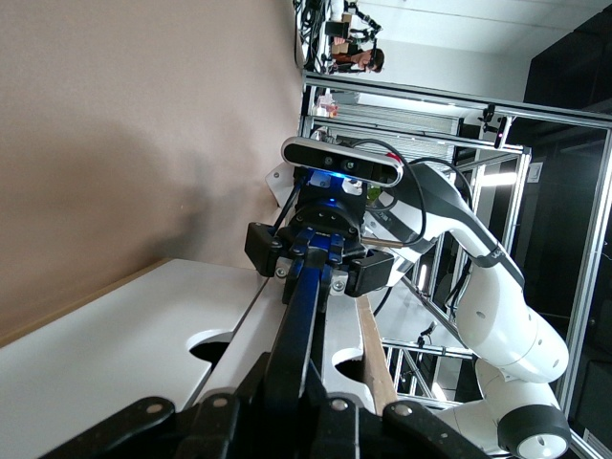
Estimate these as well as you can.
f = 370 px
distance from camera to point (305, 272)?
0.221m.

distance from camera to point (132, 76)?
0.284m.

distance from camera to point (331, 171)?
0.325m.

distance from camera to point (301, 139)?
0.326m.

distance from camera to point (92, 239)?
0.262m.

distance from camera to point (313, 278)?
0.210m.

